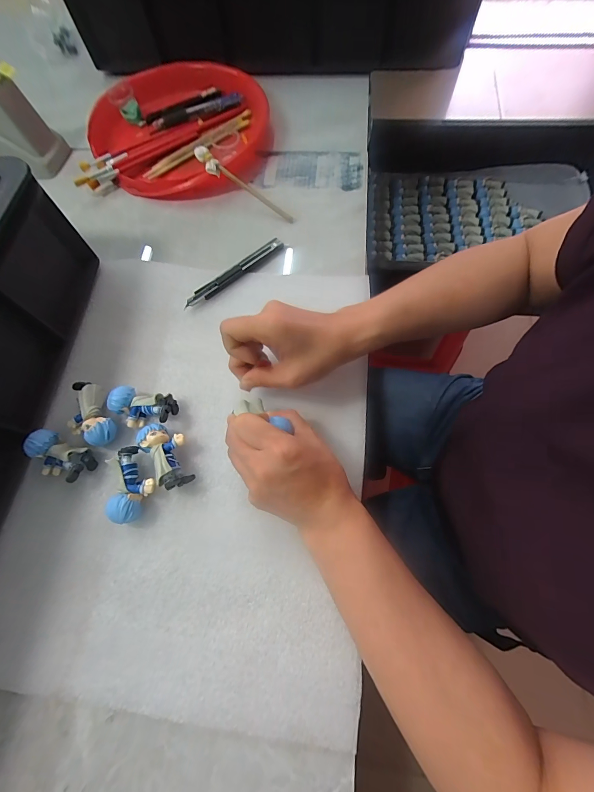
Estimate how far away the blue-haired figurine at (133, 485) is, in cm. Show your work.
Edge pixels: (138, 446), (120, 524)
Actual span ≈ 7.0 cm
Span in the image = sqrt((138 - 120)^2 + (524 - 446)^2) = 80 px
Focal length ≈ 330 px
Depth = focal length * actual span / span in the image = 330 * 7.0 / 80 = 28.9 cm
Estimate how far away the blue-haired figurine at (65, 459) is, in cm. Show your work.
Edge pixels: (25, 438), (94, 470)
Actual span ≈ 6.9 cm
Span in the image = sqrt((94 - 25)^2 + (470 - 438)^2) = 76 px
Depth = focal length * actual span / span in the image = 330 * 6.9 / 76 = 30.0 cm
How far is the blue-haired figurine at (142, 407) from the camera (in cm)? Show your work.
Edge pixels: (106, 400), (177, 414)
Actual span ≈ 7.0 cm
Span in the image = sqrt((177 - 106)^2 + (414 - 400)^2) = 72 px
Depth = focal length * actual span / span in the image = 330 * 7.0 / 72 = 32.1 cm
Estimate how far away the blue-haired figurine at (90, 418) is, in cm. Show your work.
Edge pixels: (75, 382), (104, 447)
Actual span ≈ 6.8 cm
Span in the image = sqrt((104 - 75)^2 + (447 - 382)^2) = 71 px
Depth = focal length * actual span / span in the image = 330 * 6.8 / 71 = 31.6 cm
